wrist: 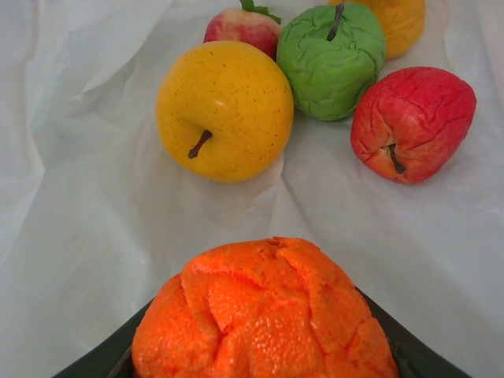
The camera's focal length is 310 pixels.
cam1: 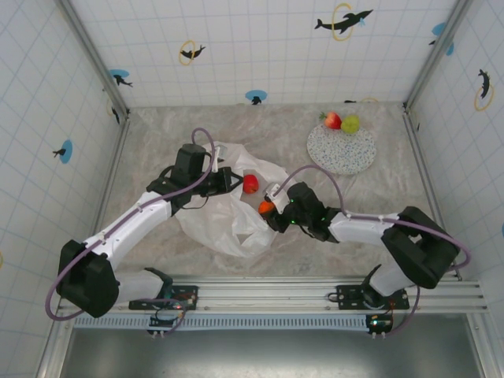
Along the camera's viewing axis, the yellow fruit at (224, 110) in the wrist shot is 6.1 inches out.
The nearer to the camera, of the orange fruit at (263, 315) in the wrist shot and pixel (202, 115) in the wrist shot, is the orange fruit at (263, 315) in the wrist shot.
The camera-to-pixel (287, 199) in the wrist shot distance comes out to 7.5 inches.
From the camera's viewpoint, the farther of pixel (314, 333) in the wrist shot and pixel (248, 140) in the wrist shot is pixel (248, 140) in the wrist shot.
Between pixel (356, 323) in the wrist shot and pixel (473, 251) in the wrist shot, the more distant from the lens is pixel (473, 251) in the wrist shot.
